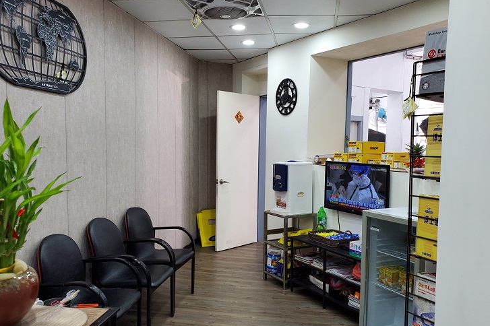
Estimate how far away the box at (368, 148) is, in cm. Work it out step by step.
Opposite edges: (348, 147), (384, 147)
Physical size: about 36.8 cm
Size in pixels = 384 - 348 = 36 px
Focal length: about 410 px
Distance from the camera = focal length * physical size / size in pixels = 410 * 36.8 / 36 = 419.1 cm
